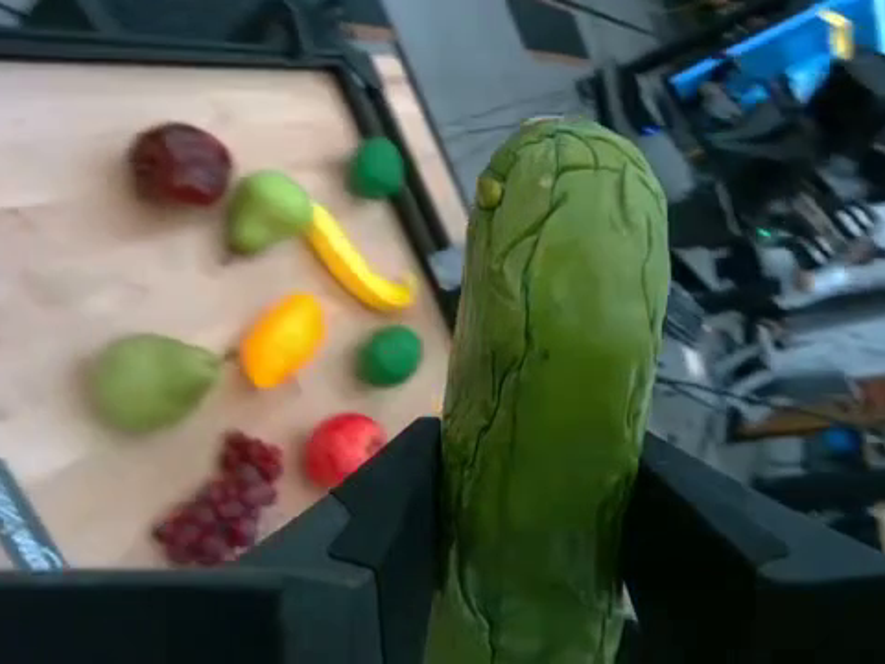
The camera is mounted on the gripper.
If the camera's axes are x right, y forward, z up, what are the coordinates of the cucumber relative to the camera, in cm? (1.2, 7.7, 0.0)
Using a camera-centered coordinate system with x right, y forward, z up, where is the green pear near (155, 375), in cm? (-22.1, 42.4, -2.7)
